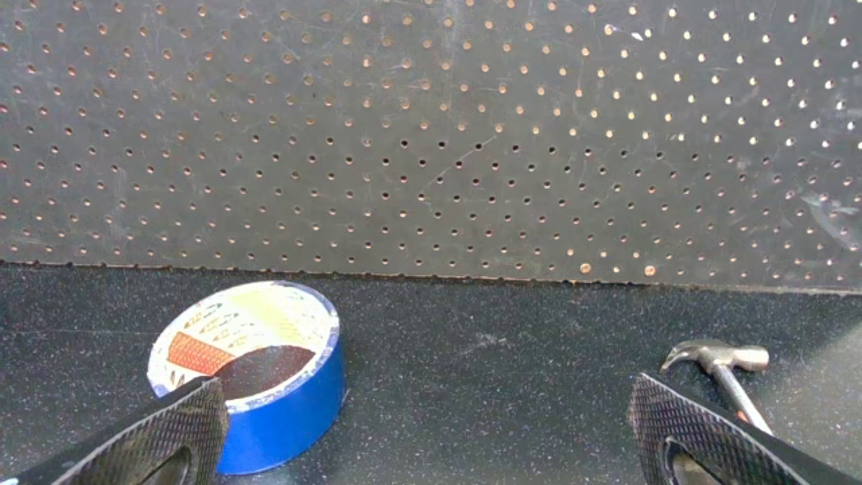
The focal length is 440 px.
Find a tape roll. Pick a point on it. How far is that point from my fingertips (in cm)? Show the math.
Where the fingertips would meet: at (429, 382), depth ≈ 9.9 cm
Tape roll: at (252, 337), depth ≈ 26.9 cm
Forward = object depth − fingertip depth = 26.9 − 9.9 = 17.0 cm
Right of the fingertips ≈ -10.8 cm
Down from the fingertips ≈ 2.5 cm
Straight-line distance = √(forward² + right² + down²) = √(17.0² + (-10.8)² + 2.5²) = 20.3 cm
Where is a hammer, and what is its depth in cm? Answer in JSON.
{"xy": [717, 354], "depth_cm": 27.1}
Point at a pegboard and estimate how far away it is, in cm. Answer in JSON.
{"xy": [494, 139], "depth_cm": 30.2}
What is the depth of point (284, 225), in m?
0.33
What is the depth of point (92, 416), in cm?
23.7
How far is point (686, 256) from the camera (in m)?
0.34
